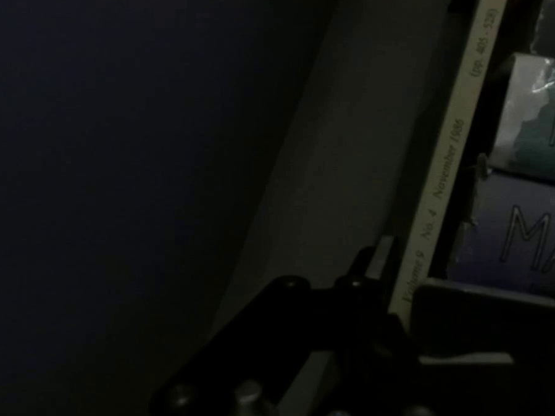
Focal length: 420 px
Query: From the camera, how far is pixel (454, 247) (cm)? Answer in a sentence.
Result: I'd estimate 13.8 centimeters.
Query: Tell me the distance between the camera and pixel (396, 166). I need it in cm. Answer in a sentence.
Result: Its depth is about 29.7 centimeters.
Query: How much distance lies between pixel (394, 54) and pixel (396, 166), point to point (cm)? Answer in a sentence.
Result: My estimate is 8.4 centimeters.
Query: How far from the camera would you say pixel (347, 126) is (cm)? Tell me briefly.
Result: 30.7 centimeters.
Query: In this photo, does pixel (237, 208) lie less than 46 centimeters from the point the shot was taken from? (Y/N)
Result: Y.
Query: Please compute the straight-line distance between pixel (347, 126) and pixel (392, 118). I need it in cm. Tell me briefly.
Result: Looks like 3.3 centimeters.
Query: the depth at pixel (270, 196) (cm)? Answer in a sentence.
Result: The depth is 31.2 centimeters.
